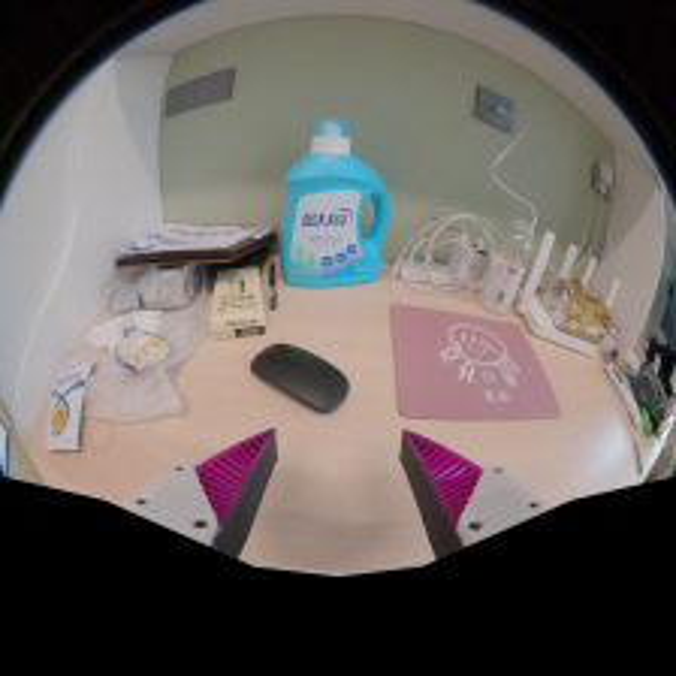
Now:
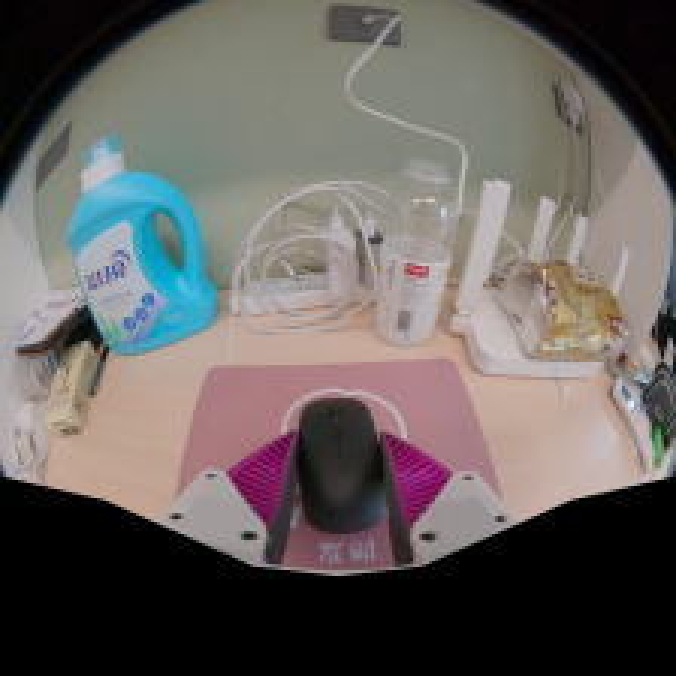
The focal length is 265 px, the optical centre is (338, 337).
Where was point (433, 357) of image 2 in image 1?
[509, 322]
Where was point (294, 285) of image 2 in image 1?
[435, 268]
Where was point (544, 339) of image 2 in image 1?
[566, 320]
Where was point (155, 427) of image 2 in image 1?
[361, 331]
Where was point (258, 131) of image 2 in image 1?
[426, 165]
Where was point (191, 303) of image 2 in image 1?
[374, 261]
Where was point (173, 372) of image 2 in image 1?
[361, 302]
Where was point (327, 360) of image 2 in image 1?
[459, 312]
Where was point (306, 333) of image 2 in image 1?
[442, 297]
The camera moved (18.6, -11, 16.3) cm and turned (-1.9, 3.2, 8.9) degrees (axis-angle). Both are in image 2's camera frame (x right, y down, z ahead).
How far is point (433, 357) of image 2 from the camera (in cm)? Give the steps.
Same point in image 1: (509, 322)
Lens distortion: too large to triangulate
Depth ~ 26.9 cm
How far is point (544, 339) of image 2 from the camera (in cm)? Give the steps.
Same point in image 1: (566, 320)
Lens distortion: too large to triangulate
Depth ~ 20.2 cm
